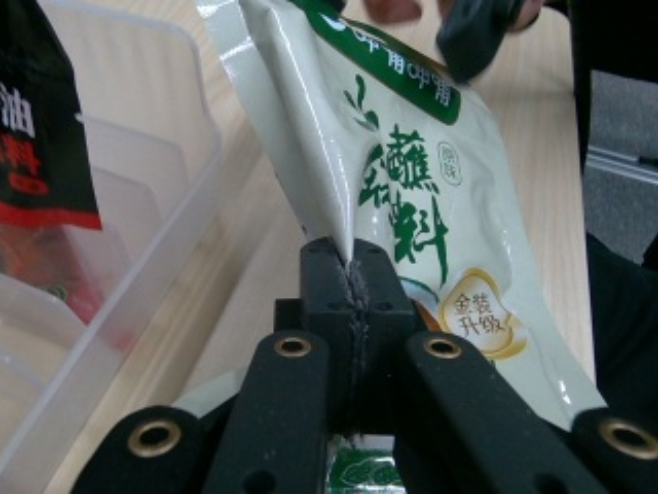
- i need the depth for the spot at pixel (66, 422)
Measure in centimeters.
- 15.2 cm
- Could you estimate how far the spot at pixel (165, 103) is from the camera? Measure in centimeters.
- 21.1 cm
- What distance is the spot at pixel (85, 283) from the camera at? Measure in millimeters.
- 162 mm
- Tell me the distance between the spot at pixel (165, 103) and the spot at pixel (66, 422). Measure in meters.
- 0.146 m
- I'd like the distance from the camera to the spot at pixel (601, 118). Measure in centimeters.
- 136.6 cm
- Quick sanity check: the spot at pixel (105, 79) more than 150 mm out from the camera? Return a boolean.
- true
